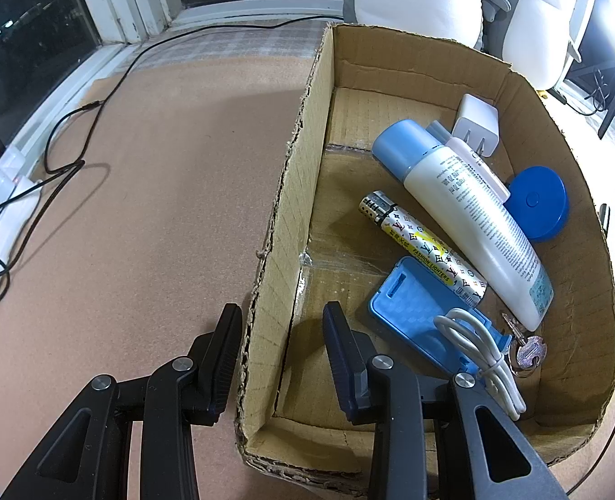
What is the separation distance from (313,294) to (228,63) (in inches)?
10.10

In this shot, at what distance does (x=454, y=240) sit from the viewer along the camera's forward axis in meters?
0.132

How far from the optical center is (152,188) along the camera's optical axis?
0.170 meters

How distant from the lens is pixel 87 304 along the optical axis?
0.439ft

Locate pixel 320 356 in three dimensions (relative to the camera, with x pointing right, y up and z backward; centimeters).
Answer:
(0.6, -4.9, -12.3)

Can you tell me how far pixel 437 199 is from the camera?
0.133m

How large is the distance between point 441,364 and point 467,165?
110 mm

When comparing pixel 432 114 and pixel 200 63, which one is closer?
pixel 432 114

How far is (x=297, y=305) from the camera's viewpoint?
0.133 m

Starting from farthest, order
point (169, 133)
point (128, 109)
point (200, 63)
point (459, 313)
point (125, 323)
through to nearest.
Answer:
1. point (200, 63)
2. point (128, 109)
3. point (169, 133)
4. point (125, 323)
5. point (459, 313)

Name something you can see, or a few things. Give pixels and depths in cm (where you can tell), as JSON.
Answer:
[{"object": "cardboard box", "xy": [288, 165], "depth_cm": 9.6}, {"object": "blue case", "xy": [415, 305], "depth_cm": 12.5}, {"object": "white charger", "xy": [476, 124], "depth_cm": 15.7}, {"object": "blue round lid", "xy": [538, 206]}, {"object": "patterned lighter", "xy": [420, 246], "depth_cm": 12.9}]

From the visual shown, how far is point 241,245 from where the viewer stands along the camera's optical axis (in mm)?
152

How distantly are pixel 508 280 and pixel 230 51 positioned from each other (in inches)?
13.66

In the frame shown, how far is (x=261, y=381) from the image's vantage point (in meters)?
0.081

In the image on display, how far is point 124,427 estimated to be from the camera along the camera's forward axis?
56 mm

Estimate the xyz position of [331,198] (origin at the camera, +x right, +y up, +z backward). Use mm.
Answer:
(14, 30, -161)

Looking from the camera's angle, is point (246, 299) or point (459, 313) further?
point (246, 299)

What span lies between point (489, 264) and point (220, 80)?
266 millimetres
